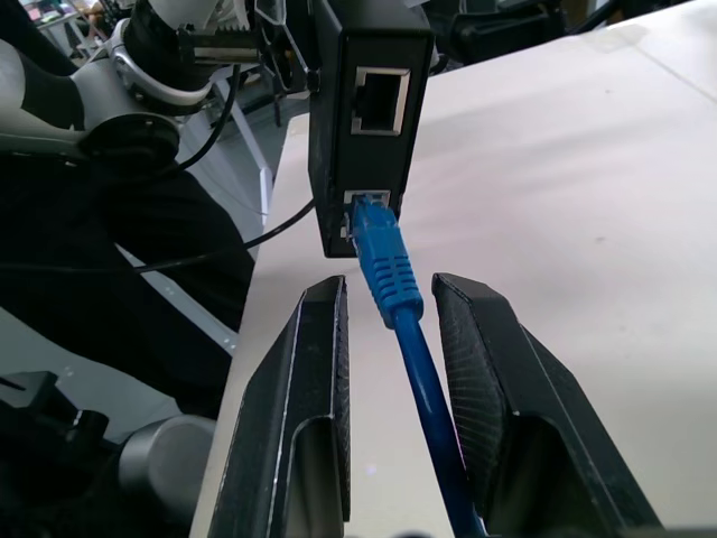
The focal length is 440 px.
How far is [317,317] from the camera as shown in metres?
0.076

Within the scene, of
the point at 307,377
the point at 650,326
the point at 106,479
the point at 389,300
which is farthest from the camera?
the point at 106,479

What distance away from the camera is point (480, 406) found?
68 mm

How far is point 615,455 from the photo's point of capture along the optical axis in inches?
2.28

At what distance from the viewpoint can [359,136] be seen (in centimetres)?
11.6

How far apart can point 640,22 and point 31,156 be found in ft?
1.959

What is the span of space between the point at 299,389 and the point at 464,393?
0.097ft

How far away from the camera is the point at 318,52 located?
4.67 inches

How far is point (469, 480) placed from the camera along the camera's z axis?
7.2 centimetres

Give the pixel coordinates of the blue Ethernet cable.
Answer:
(387, 276)

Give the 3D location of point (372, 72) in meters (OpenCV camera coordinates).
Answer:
(0.005, -0.048, 0.108)

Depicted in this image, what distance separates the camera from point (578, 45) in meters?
0.495

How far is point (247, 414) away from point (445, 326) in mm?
46

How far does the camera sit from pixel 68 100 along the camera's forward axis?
26.0 cm

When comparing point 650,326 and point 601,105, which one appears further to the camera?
point 601,105

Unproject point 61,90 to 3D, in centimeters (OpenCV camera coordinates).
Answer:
(-17.2, -10.5, 25.6)

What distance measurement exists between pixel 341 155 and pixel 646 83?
0.412 m

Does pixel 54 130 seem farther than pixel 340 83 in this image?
Yes
